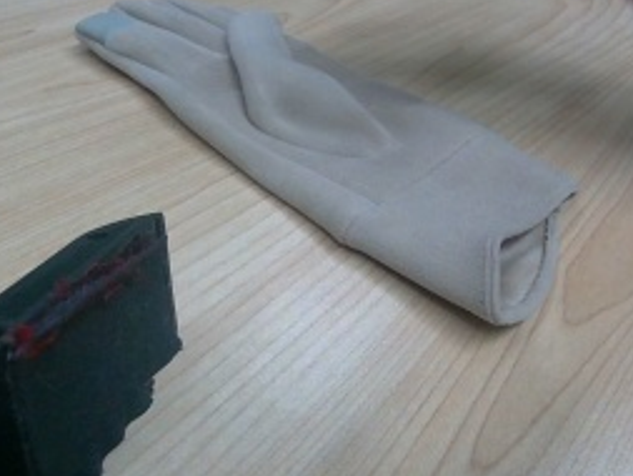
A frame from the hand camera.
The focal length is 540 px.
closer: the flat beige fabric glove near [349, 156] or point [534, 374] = point [534, 374]
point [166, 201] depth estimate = 0.19 m
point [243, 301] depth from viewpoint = 0.16 m
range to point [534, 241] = 0.18 m
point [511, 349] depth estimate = 0.15 m
